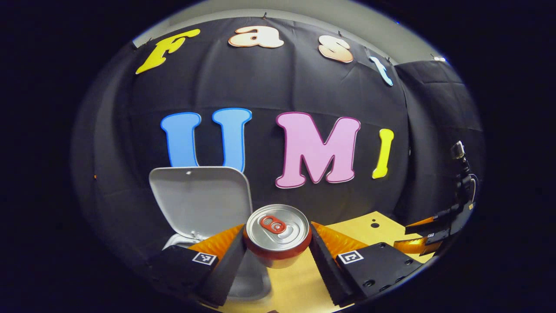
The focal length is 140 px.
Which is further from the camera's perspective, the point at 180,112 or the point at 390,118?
the point at 390,118

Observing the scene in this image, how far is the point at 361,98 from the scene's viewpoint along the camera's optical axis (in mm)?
478

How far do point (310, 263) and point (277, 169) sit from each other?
17.72 inches

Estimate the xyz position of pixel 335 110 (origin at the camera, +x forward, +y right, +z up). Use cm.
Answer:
(47.8, 22.1, 22.0)

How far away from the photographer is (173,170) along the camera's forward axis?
0.188 meters

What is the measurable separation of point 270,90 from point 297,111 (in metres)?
0.127

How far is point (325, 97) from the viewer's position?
461mm

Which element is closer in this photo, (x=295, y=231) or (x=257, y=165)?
(x=295, y=231)

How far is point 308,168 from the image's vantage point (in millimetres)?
517

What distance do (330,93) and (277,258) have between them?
58.0cm

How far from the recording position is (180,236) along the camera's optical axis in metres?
0.233

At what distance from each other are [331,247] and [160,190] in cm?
29.4

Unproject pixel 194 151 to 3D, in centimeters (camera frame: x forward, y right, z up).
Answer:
(42.1, -29.3, 3.6)

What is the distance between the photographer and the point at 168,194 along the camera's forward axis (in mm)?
203

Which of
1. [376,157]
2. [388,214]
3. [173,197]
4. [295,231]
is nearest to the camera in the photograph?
[295,231]

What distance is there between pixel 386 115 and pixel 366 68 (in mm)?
306

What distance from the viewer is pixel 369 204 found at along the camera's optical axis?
0.650 m

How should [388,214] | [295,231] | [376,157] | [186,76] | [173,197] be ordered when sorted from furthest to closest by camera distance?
[388,214]
[376,157]
[186,76]
[173,197]
[295,231]

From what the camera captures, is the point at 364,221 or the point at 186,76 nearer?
the point at 186,76

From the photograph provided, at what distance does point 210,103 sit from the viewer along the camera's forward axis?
15.70 inches

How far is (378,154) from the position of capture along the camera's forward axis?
1.870ft

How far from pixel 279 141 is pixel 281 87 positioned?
0.219m

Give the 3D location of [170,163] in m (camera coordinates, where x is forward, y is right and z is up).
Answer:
(0.413, -0.408, -0.015)
